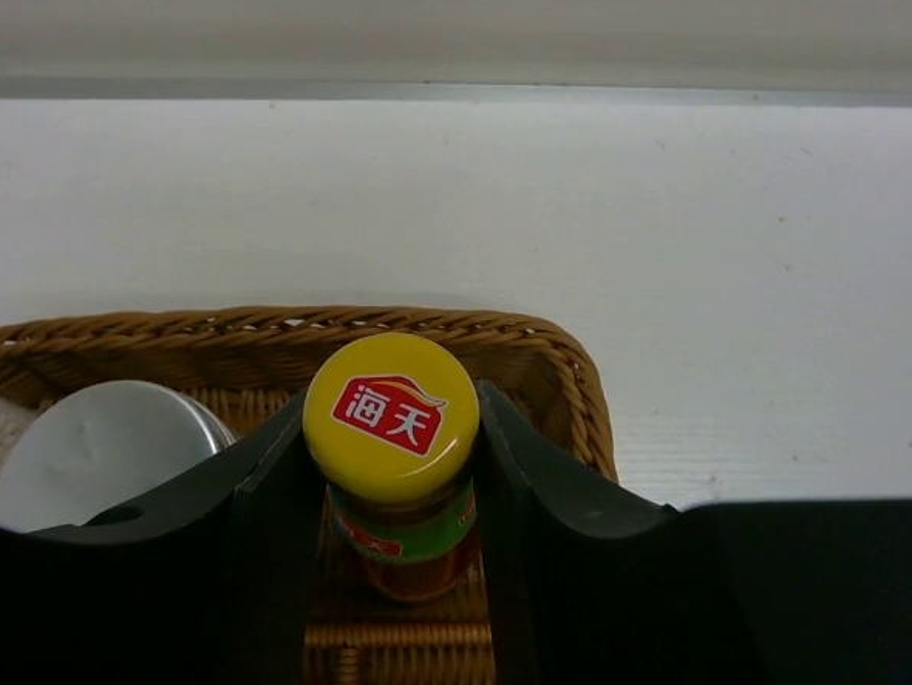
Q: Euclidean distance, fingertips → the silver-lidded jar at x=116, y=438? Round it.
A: The fingertips are 7cm from the silver-lidded jar at x=116, y=438.
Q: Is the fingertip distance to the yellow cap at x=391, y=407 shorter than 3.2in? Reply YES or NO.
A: YES
